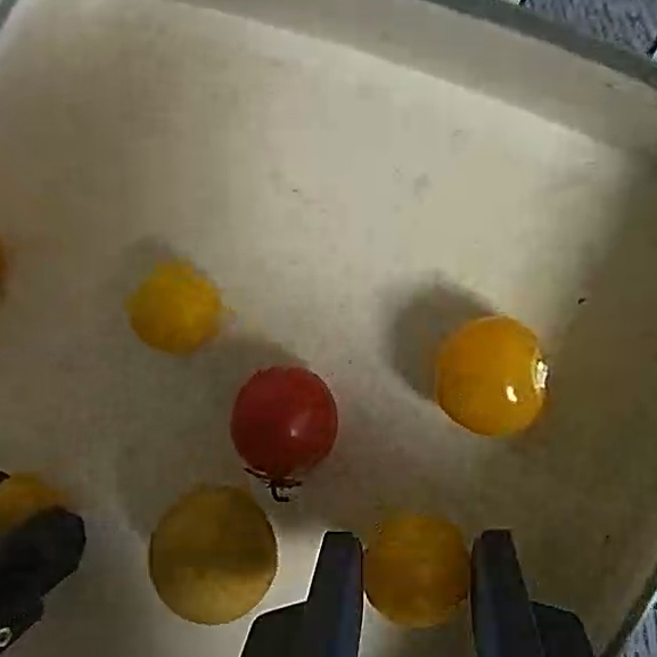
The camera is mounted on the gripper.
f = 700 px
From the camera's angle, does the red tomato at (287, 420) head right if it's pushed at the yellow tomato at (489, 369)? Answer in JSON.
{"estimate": "yes"}
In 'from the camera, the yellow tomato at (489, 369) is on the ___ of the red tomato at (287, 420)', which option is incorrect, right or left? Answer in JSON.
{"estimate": "left"}
